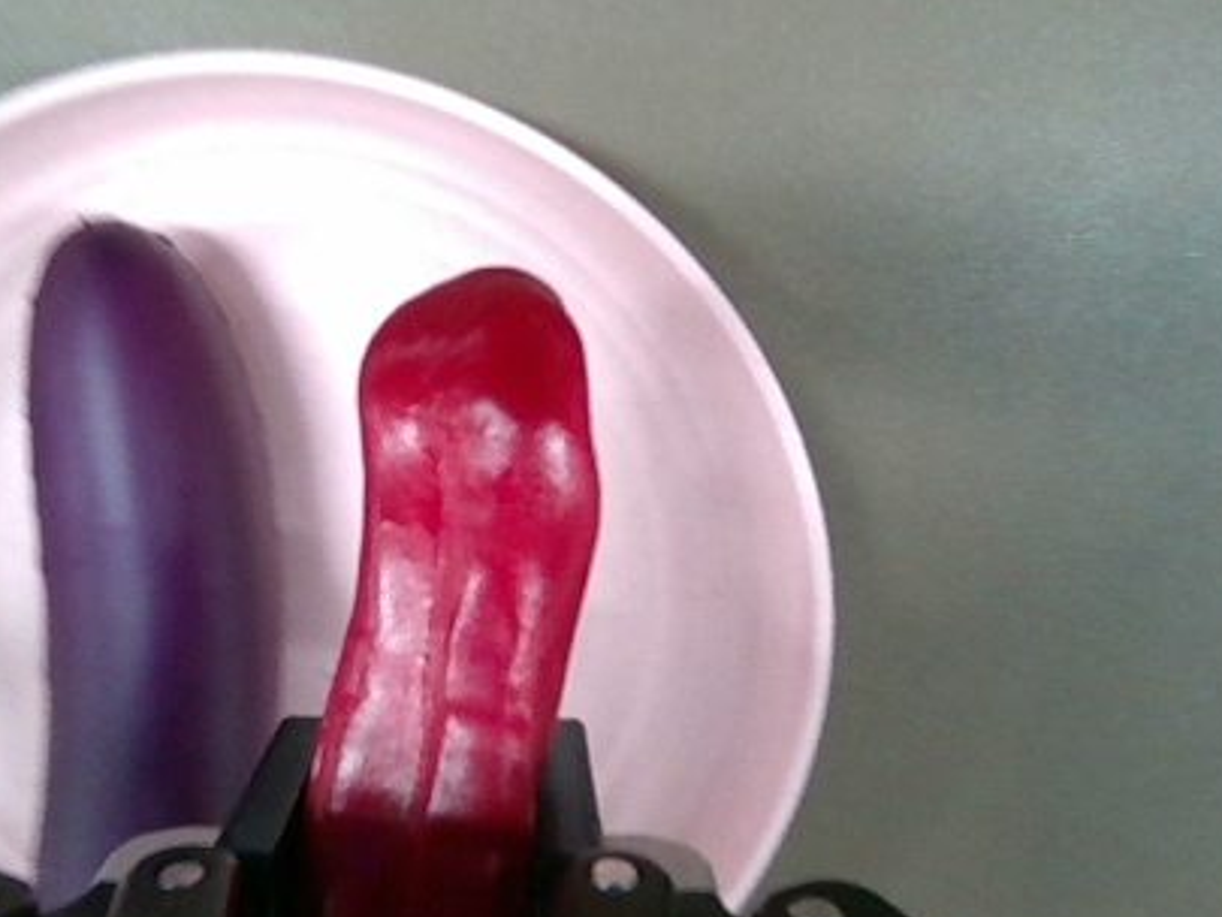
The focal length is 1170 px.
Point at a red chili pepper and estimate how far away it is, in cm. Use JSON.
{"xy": [463, 559], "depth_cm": 12.6}
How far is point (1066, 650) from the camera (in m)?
0.231
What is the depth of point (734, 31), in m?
0.210
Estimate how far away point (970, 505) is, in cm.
22.6
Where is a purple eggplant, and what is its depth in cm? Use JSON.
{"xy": [143, 559], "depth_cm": 17.9}
